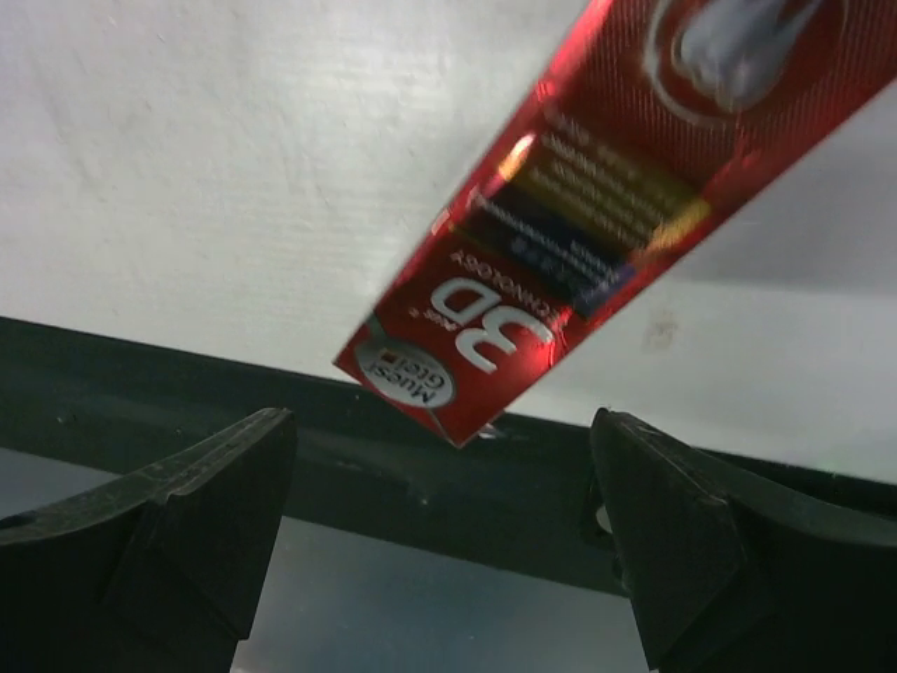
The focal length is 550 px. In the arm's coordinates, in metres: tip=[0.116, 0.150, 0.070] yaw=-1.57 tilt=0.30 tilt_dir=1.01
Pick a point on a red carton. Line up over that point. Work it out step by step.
Red carton: at (670, 105)
Going straight down, the gripper lands at: (457, 342)
Error right in the picture: about 0.043 m
Error up in the picture: about 0.074 m
Picture right, in the arm's axes = (cos(yaw), sin(yaw)) = (cos(-1.57), sin(-1.57)) = (0.001, -1.000)
Picture up, in the arm's axes = (-sin(yaw), cos(yaw)) = (1.000, 0.001)
Move = error right * picture right + error up * picture up = 0.043 * (0.001, -1.000) + 0.074 * (1.000, 0.001) = (0.074, -0.043) m
New position = tip + move = (0.116, 0.150) + (0.074, -0.043) = (0.190, 0.107) m
Length of the move = sqrt(0.074^2 + (-0.043)^2) = 0.086 m
Lined up before the move (within 0.02 m)? 0.086 >= 0.02, so no
